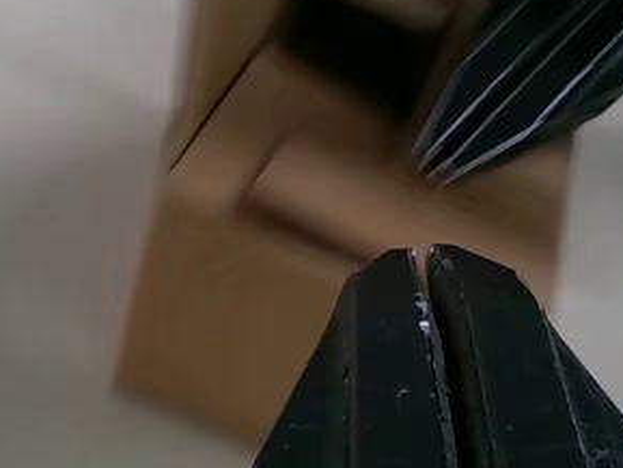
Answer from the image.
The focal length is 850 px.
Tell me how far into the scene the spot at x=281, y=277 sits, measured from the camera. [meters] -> 0.132 m
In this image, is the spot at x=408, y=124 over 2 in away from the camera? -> Yes
